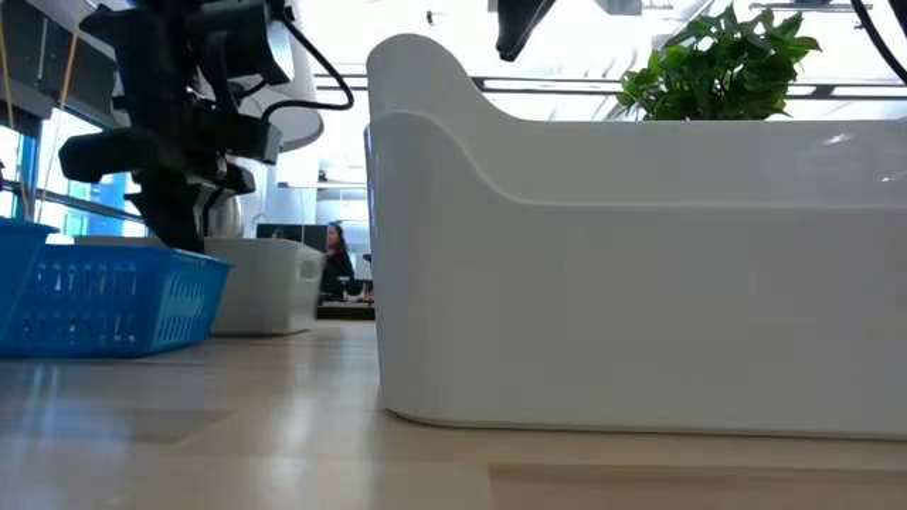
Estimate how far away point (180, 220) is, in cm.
37.9
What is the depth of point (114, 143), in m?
0.297
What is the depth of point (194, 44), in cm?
35.9
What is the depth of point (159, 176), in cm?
35.3
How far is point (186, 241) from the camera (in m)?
0.382
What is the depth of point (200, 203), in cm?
38.5
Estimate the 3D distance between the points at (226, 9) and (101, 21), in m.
0.101
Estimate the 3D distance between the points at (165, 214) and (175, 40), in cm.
13.9
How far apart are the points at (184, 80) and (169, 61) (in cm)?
1.6
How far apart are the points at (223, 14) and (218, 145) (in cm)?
9.9
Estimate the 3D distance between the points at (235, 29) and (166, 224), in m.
0.165
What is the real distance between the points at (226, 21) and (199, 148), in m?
0.099
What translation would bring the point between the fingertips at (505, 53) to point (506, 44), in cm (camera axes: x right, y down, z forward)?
-0.1, 0.3, -2.0
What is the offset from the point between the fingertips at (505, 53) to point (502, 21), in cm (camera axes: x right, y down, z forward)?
-0.5, -0.8, -2.7
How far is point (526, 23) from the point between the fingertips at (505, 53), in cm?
3.2
